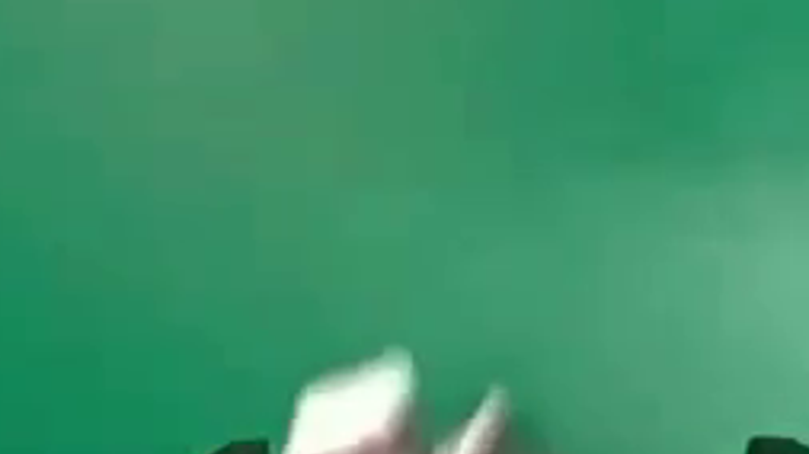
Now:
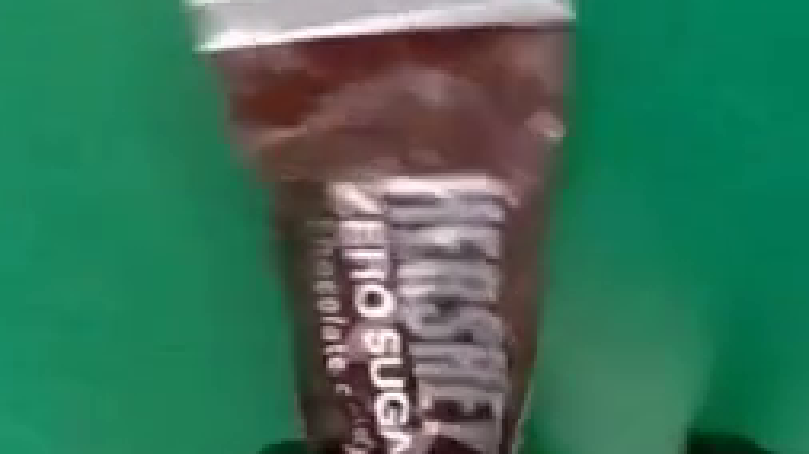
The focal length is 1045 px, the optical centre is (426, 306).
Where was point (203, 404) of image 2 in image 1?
out of view
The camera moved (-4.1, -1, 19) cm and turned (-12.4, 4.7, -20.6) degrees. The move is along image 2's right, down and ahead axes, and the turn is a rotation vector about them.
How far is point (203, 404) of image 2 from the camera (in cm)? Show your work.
Match in image 1: out of view, so can't triangulate
Depth by eye ~ 11.3 cm
